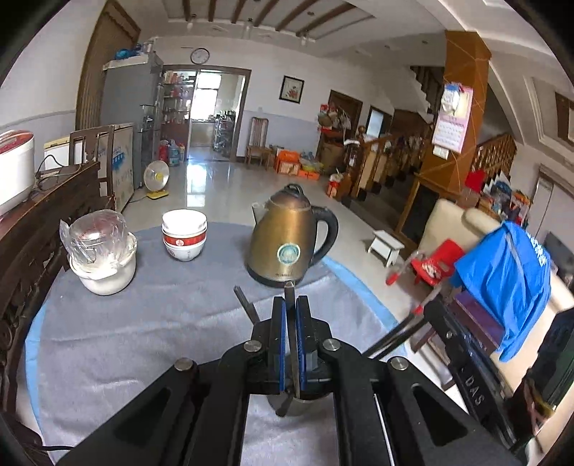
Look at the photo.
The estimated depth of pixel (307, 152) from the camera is 4.69 m.
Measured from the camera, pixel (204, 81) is 3.23 m away.
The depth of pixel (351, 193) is 3.18 m.
